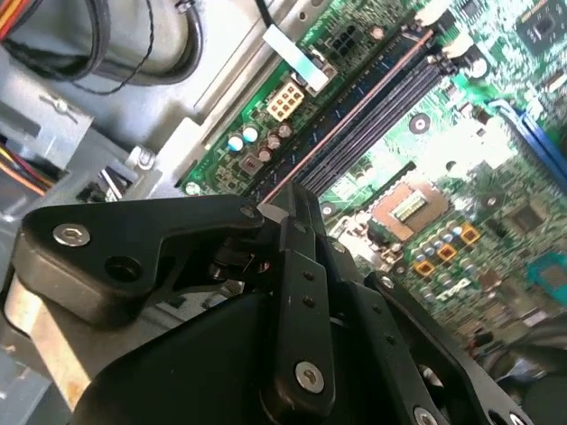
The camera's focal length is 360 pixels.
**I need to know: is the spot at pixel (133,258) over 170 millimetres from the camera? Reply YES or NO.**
NO

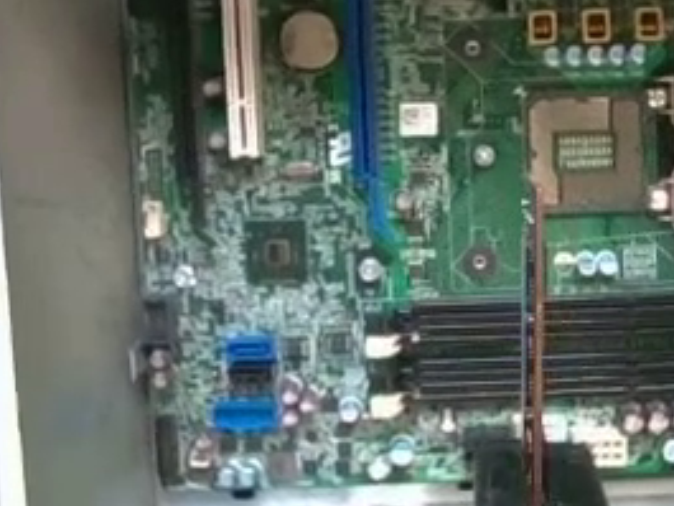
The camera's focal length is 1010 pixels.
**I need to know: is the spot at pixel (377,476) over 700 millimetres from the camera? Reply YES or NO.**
NO

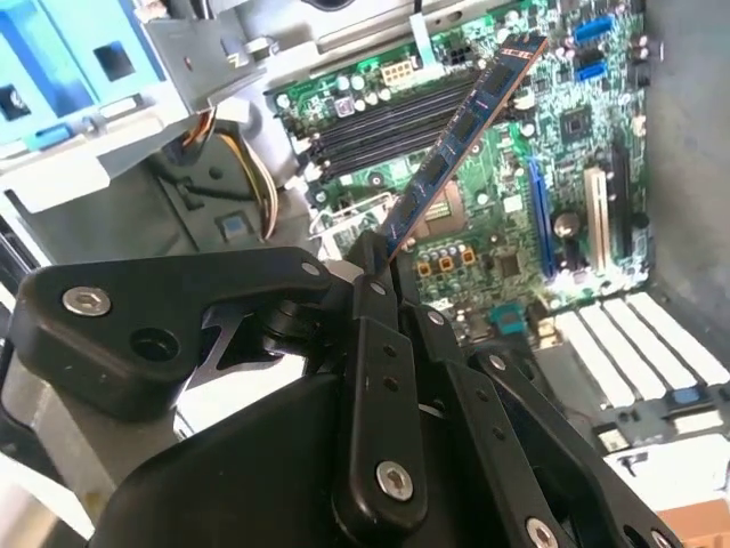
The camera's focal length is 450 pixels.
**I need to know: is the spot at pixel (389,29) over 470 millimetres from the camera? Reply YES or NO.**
NO

